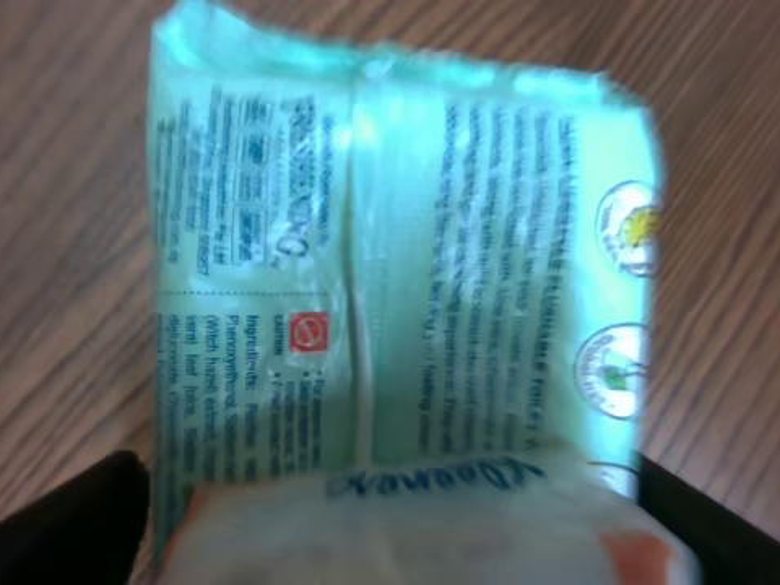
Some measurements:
finger-to-teal packet located at 403,194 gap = 5.5 centimetres
